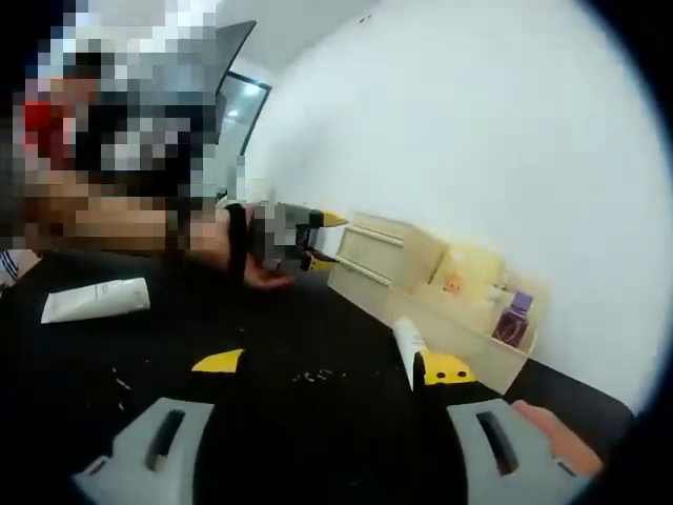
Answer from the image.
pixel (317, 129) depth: 985 millimetres
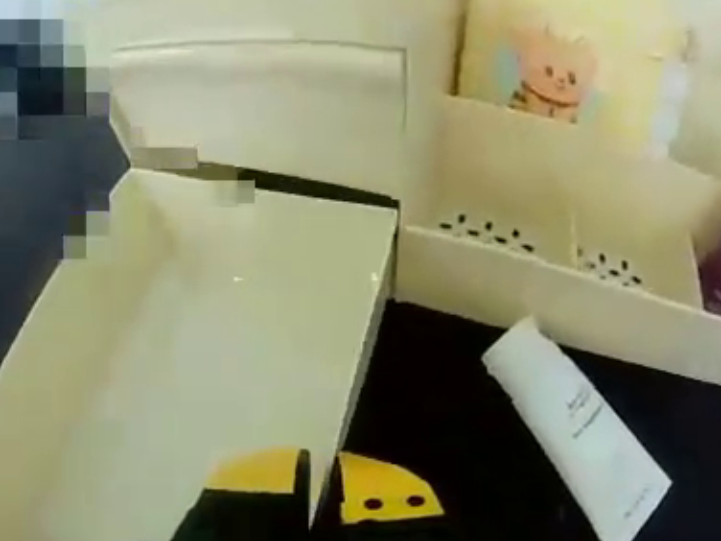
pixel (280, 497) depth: 82 millimetres
